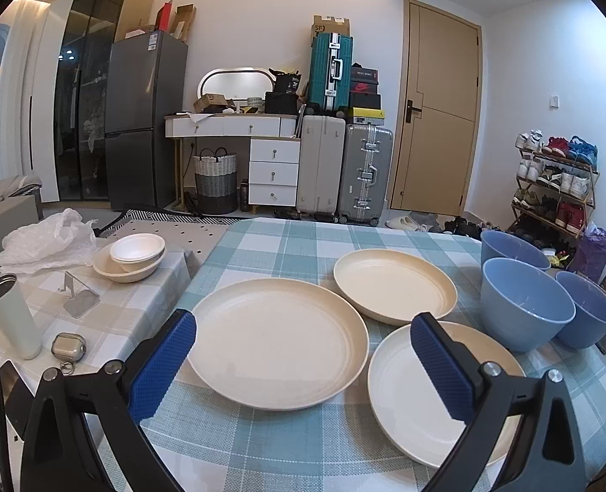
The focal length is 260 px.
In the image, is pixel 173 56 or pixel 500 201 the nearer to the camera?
pixel 173 56

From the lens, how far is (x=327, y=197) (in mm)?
2340

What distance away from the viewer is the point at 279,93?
6.577 ft

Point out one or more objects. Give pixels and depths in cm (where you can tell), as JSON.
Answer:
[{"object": "largest cream plate", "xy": [277, 343], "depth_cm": 32.8}, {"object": "teal-and-white checked cloth", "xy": [275, 450], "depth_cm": 19.4}, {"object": "crumpled plastic bag", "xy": [48, 243]}, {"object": "white flask", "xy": [10, 315]}]

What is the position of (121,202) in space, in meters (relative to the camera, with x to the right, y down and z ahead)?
(-1.911, -0.440, 2.224)

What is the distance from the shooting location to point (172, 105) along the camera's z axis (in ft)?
6.959

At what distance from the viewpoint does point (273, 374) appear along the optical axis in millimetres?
281

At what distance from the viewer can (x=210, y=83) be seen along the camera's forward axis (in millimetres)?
2157

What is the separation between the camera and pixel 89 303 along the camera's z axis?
45.1 centimetres

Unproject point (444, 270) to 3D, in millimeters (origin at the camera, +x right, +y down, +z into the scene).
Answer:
(346, 61, 569)

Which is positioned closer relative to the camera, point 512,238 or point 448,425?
point 448,425

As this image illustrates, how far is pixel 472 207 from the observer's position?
116.20 inches

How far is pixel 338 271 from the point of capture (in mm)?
489

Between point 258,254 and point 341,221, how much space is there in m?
1.910

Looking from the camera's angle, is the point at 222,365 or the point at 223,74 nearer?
the point at 222,365

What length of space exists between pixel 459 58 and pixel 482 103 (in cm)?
67.2

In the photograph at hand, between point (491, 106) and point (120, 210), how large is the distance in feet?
15.148

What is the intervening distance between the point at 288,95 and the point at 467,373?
7.740ft
